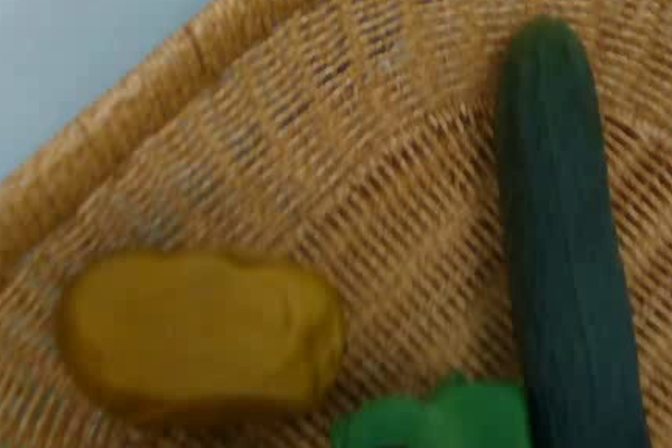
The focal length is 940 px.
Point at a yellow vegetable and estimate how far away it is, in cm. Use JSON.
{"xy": [170, 338], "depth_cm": 29.5}
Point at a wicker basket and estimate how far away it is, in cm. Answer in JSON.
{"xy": [304, 128], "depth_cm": 35.6}
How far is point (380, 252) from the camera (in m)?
0.36
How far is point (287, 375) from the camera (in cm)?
29.8
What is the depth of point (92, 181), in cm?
30.6
